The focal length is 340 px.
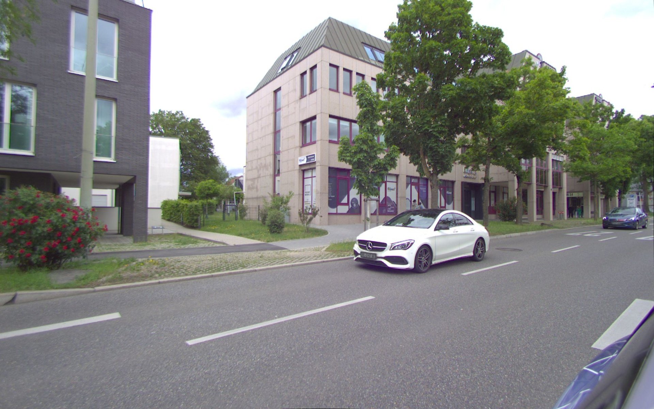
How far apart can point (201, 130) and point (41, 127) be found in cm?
4540

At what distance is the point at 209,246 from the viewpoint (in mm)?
12581

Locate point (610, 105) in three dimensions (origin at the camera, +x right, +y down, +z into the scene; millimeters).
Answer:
(32036, -10172, 37678)

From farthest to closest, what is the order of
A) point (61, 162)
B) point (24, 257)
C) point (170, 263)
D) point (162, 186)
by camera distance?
1. point (162, 186)
2. point (61, 162)
3. point (170, 263)
4. point (24, 257)

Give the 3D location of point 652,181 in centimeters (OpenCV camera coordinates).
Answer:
(5448, -311, 5584)

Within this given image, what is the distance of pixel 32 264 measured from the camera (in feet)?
21.9

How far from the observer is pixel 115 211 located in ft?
80.7

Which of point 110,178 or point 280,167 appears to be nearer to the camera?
point 110,178

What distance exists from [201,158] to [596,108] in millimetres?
54785

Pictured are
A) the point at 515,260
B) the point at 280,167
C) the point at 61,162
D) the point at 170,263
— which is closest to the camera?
the point at 170,263

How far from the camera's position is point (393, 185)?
25.7 metres

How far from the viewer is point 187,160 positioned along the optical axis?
53.1 metres

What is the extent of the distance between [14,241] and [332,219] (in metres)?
17.3

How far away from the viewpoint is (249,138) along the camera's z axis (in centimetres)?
3072

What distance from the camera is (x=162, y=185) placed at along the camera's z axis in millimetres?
38463

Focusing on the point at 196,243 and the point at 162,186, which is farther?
the point at 162,186

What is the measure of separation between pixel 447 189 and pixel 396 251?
24.1 meters

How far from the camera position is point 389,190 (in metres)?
25.4

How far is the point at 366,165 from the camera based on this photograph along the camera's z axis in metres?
12.7

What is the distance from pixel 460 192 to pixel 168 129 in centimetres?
4581

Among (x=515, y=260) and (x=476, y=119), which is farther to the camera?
(x=476, y=119)

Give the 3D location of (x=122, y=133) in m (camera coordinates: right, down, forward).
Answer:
(-8.88, -2.85, 15.02)

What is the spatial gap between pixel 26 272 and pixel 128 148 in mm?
10213
